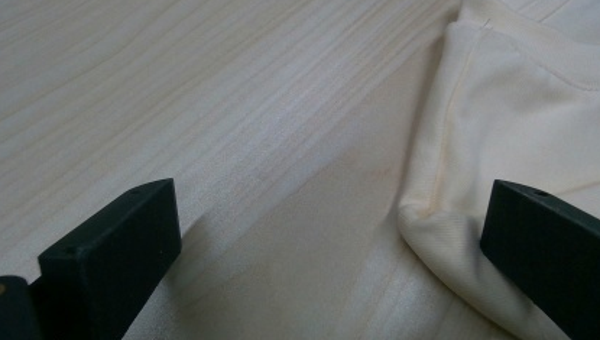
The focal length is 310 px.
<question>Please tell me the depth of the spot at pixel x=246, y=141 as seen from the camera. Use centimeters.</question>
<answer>about 11.3cm</answer>
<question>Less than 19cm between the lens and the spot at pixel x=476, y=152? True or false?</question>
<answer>true</answer>
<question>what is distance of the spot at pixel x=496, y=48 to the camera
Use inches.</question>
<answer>about 4.8in</answer>
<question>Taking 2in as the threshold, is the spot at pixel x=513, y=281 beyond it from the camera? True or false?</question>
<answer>true</answer>
